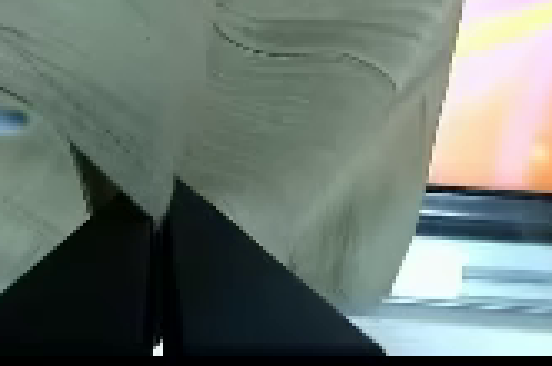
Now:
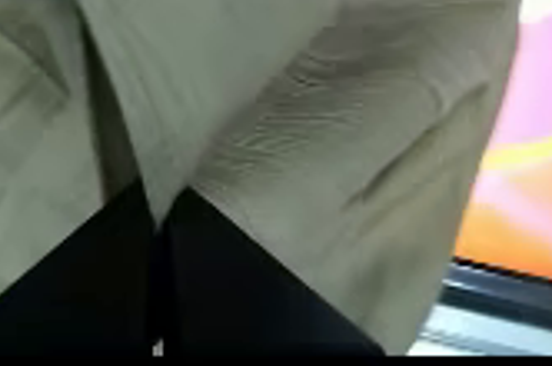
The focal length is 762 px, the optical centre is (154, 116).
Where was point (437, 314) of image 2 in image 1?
[430, 248]
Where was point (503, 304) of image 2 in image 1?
[501, 226]
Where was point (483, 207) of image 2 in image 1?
[465, 126]
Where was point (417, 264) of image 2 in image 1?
[400, 201]
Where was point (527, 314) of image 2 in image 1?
[527, 233]
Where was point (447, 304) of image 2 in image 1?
[440, 236]
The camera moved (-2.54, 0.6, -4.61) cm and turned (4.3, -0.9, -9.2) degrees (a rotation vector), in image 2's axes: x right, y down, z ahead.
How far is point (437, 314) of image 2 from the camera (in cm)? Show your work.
Match in image 1: (430, 248)
Lens distortion: small
Without the rotation = (430, 248) rotated by (-4.3, 0.9, 9.2) degrees = (419, 353)
Shift in y = 353 - 314 = 39 px
Pixels from centre = 353 - 116 = 237 px
Depth = (focal length * move down - pixels from centre * move ahead) / shift = (762 * 0.6 - 237 * (-4.61)) / 39 = (457.2 - (-1092.57)) / 39 = 1549.77 / 39 = 39.7 cm
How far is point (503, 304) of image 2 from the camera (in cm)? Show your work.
Match in image 1: (501, 226)
Lens distortion: small
Without the rotation = (501, 226) rotated by (-4.3, 0.9, 9.2) degrees = (494, 343)
Shift in y = 343 - 304 = 39 px
Pixels from centre = 343 - 116 = 227 px
Depth = (focal length * move down - pixels from centre * move ahead) / shift = (762 * 0.6 - 227 * (-4.61)) / 39 = (457.2 - (-1046.47)) / 39 = 1503.67 / 39 = 38.6 cm
